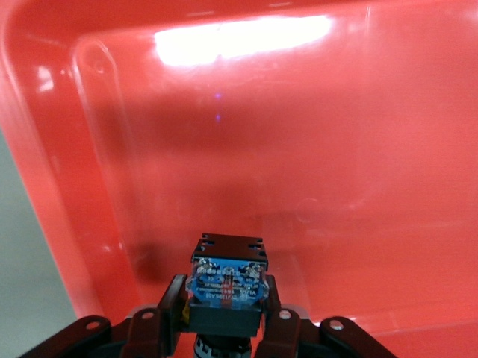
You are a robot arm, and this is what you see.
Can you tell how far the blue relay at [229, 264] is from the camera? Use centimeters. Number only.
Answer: 12.6
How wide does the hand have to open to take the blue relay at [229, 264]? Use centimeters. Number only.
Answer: 3.2
